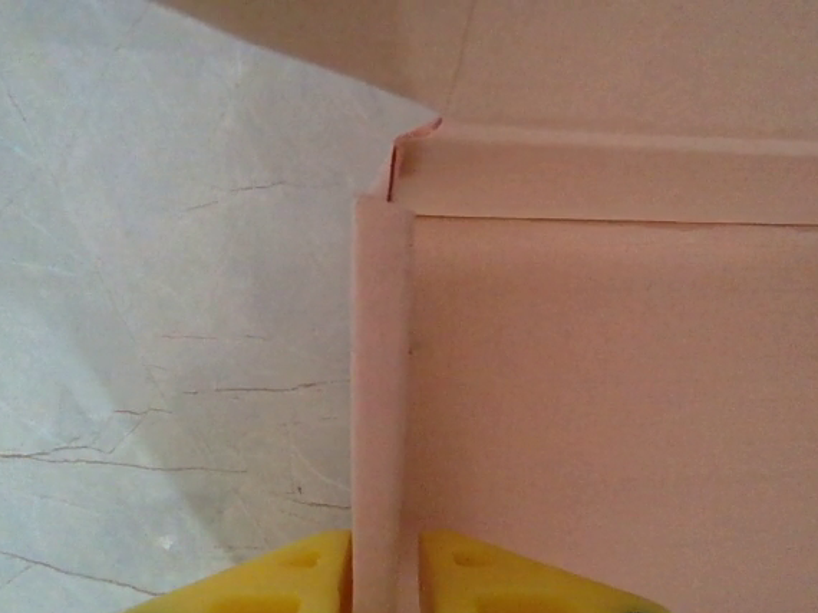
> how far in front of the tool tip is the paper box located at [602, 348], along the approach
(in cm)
2.3
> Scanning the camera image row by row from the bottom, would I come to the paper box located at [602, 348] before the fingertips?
no
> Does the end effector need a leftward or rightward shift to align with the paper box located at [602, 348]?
right
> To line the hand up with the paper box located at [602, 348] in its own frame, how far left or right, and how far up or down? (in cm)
3.9 right, 2.7 up
